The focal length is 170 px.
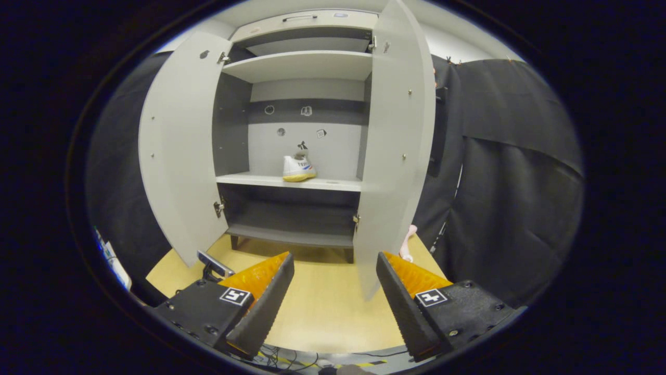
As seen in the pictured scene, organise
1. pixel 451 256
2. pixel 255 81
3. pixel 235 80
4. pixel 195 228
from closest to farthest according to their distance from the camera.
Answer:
1. pixel 195 228
2. pixel 235 80
3. pixel 255 81
4. pixel 451 256

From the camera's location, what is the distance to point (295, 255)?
1.916ft

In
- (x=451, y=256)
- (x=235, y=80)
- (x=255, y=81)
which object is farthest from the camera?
(x=451, y=256)

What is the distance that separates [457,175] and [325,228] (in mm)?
997

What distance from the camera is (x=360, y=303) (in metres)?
0.39

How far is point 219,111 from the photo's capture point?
379mm

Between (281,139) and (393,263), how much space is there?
2.189 ft

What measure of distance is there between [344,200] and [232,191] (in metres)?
0.49

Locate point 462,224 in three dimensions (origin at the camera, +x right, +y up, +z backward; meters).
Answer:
(0.894, -0.259, -0.886)

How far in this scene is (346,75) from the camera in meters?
0.48

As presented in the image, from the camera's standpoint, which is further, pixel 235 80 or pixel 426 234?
pixel 426 234

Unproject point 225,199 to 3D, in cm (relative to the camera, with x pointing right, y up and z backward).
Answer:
(-39.2, -3.3, -50.1)

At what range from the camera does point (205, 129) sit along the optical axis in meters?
0.34

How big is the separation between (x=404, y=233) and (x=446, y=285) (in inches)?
5.01

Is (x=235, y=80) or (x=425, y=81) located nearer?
(x=425, y=81)

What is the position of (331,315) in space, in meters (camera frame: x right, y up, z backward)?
(-0.009, -0.392, -0.339)

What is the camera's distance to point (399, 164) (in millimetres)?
211

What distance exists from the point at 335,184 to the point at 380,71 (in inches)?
14.01

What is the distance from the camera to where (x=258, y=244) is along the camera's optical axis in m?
0.62

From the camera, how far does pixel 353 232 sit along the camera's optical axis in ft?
1.88

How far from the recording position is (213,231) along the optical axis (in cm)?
42.1

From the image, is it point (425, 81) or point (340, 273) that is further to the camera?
point (340, 273)

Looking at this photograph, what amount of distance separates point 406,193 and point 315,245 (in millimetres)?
394
